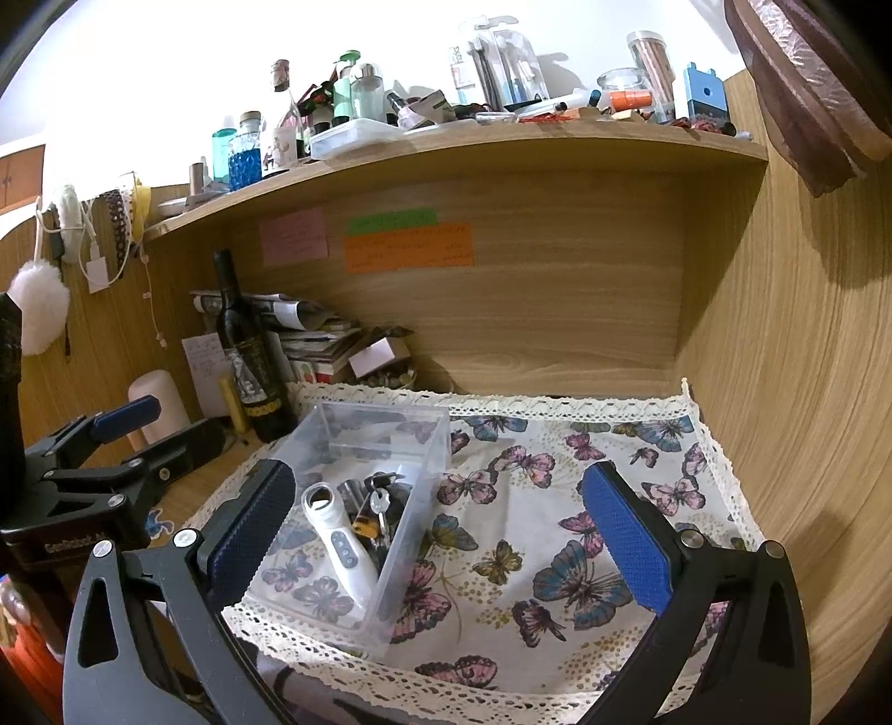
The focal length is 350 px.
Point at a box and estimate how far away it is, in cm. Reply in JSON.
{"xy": [385, 351], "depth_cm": 49.0}
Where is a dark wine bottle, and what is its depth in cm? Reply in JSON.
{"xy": [261, 391], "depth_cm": 43.9}
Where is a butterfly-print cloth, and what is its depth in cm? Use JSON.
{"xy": [518, 600], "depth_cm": 22.4}
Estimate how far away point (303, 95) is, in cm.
35.1
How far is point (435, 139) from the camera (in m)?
0.226
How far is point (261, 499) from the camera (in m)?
0.084
